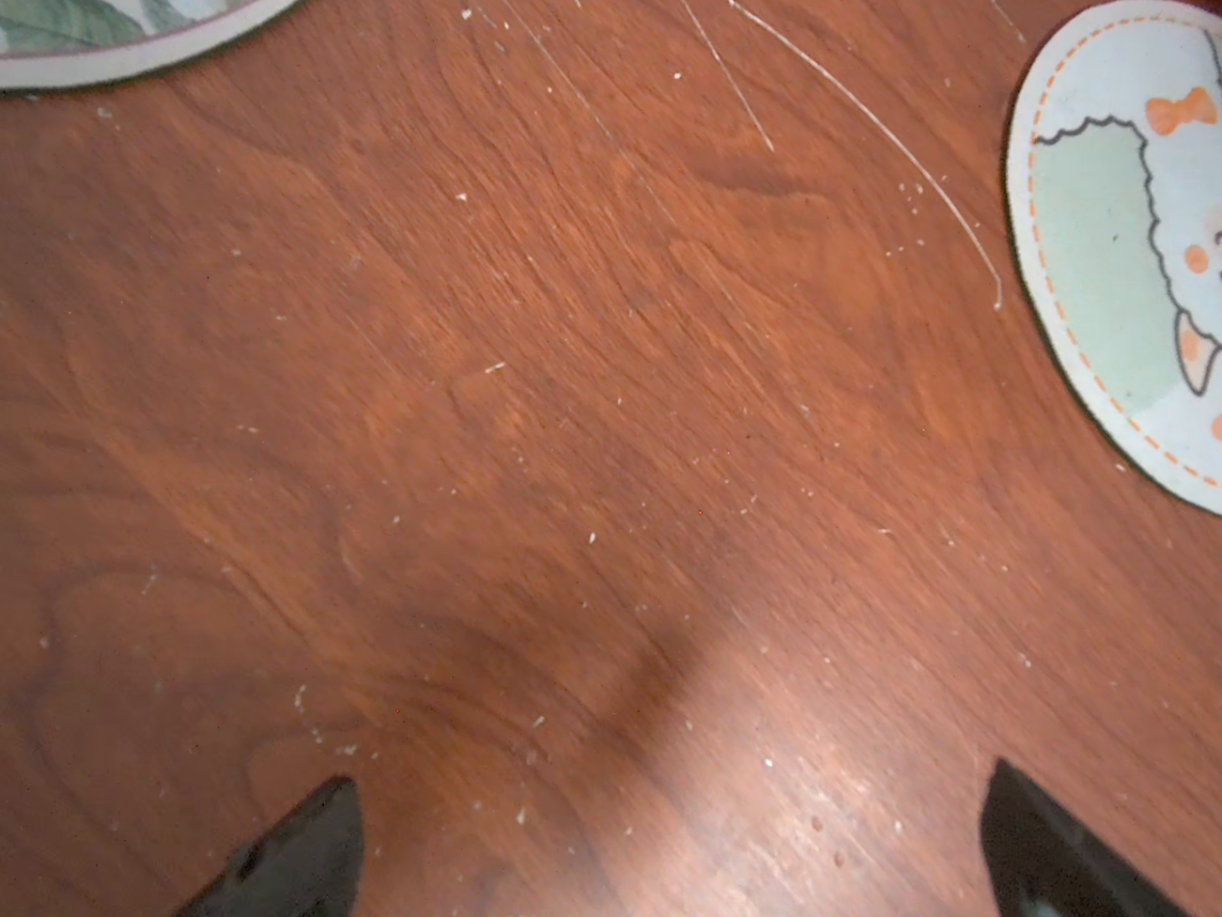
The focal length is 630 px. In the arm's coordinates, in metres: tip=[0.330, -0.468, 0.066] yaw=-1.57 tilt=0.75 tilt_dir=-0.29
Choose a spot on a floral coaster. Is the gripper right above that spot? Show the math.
Floral coaster: at (1214, 281)
Spot straight below the gripper: (625, 727)
Gap right in the image ≈ 0.197 m
Gap up in the image ≈ 0.121 m
Image right, in the arm's axes = (cos(yaw), sin(yaw)) = (cos(-1.57), sin(-1.57)) = (0.001, -1.000)
Image up, in the arm's axes = (-sin(yaw), cos(yaw)) = (1.000, 0.001)
Move = gap right × image right + gap up × image up = 0.197 × (0.001, -1.000) + 0.121 × (1.000, 0.001) = (0.121, -0.197) m
New position = tip + move = (0.330, -0.468) + (0.121, -0.197) = (0.451, -0.665) m
Distance to move = √(0.121² + (-0.197)²) = 0.231 m
Lined up (within 0.02 m)? 0.231 ≥ 0.02, so no
